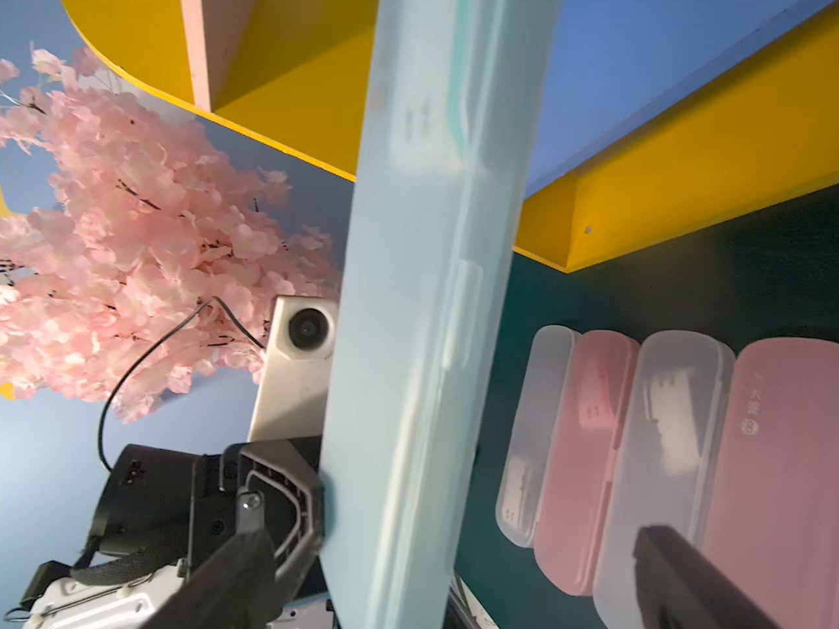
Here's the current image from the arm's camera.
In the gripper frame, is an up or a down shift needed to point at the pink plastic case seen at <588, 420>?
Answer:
down
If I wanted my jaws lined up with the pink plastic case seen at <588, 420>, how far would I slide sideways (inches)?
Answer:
right 5.3 inches
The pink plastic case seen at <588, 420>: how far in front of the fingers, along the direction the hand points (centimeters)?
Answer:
26.3 centimeters
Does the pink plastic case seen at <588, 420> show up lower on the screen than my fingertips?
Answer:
no
